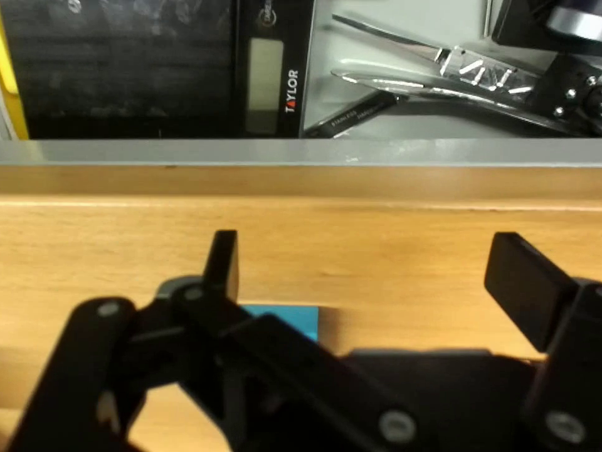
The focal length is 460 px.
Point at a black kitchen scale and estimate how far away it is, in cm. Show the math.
Pixel: (138, 68)
Edges: (14, 69), (306, 69)
Span in the image = 306 - 14 = 292 px
Real span: about 20.5 cm
Depth = focal length * real span / span in the image = 460 * 20.5 / 292 = 32.3 cm
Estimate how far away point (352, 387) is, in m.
0.075
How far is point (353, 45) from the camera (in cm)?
32.2
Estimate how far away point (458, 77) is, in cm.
32.6
